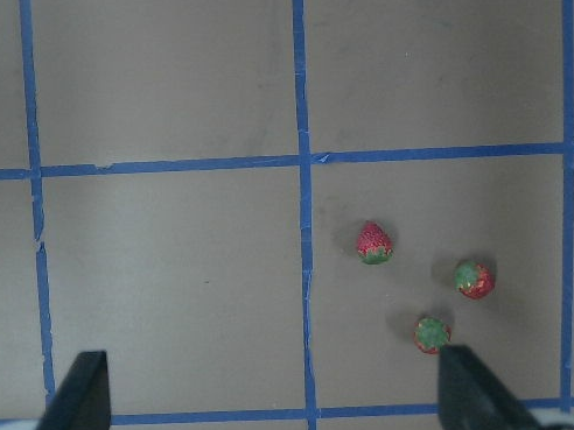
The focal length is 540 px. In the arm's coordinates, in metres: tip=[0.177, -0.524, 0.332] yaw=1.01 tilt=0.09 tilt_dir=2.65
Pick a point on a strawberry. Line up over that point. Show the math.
Strawberry: pixel (373, 242)
Spot straight below the gripper: (249, 226)
Gap right in the picture ~ 0.106 m
Gap up in the picture ~ -0.013 m
Picture right, in the arm's axes = (cos(yaw), sin(yaw)) = (cos(1.01), sin(1.01)) = (0.532, 0.847)
Picture up, in the arm's axes = (-sin(yaw), cos(yaw)) = (-0.847, 0.532)
Move = gap right * picture right + gap up * picture up = 0.106 * (0.532, 0.847) + (-0.013) * (-0.847, 0.532) = (0.067, 0.083) m
Goal = tip + move = (0.177, -0.524) + (0.067, 0.083) = (0.244, -0.441) m
Distance to move = sqrt(0.067**2 + 0.083**2) = 0.107 m
Lined up already (within 0.02 m)? 0.107 >= 0.02, so no
